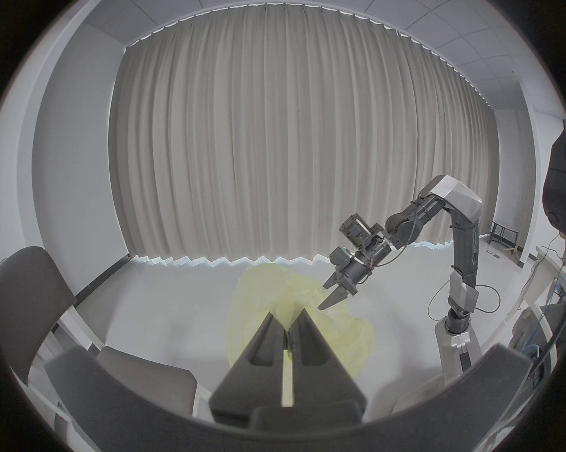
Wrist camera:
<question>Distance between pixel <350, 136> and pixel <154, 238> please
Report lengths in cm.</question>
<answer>I'd say 220 cm.</answer>
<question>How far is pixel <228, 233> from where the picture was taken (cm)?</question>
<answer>Estimated at 140 cm.</answer>
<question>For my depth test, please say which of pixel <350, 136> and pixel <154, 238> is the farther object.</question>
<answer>Pixel <154, 238> is the farther one.</answer>
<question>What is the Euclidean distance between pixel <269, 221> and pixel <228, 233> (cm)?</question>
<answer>Roughly 41 cm.</answer>
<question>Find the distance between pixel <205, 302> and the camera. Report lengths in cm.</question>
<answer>The depth is 99 cm.</answer>
